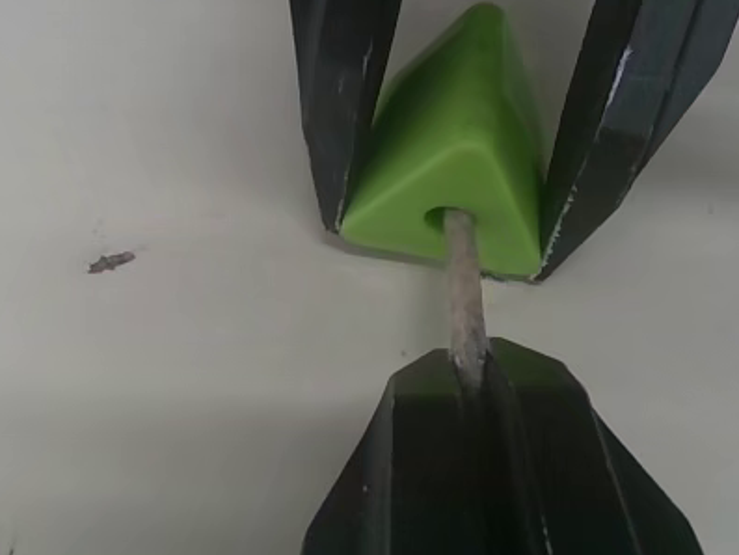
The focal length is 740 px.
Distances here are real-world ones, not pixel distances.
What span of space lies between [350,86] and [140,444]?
0.061 metres

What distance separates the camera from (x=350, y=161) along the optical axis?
107mm

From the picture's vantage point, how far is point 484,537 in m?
0.060

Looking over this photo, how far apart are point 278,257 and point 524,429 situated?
0.207 feet

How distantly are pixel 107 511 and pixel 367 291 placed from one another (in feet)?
0.168

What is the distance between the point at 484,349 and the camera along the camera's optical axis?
0.307 ft

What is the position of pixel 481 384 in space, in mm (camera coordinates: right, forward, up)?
(14, 88, -13)

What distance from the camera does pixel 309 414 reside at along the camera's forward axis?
0.371 feet

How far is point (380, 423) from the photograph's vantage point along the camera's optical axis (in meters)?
0.075

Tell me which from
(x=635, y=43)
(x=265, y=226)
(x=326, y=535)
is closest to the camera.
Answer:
(x=326, y=535)

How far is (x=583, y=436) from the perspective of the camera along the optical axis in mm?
69

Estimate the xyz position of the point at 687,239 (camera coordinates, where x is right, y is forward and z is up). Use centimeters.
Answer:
(5.4, 12.2, 0.7)

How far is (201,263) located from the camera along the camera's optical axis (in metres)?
0.122

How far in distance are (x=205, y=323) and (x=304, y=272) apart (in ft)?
0.058

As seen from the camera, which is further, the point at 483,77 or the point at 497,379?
the point at 483,77

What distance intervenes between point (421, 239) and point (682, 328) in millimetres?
45

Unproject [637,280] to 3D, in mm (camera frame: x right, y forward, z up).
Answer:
(45, 120, 0)

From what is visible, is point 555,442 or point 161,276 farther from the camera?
point 161,276

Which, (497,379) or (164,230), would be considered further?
(164,230)

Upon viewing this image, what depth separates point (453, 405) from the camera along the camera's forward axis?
7.5 cm

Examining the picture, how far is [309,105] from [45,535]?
0.236 feet

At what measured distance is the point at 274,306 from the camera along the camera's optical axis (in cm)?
11.9

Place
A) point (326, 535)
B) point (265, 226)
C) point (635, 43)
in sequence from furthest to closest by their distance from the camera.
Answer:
point (265, 226) > point (635, 43) > point (326, 535)
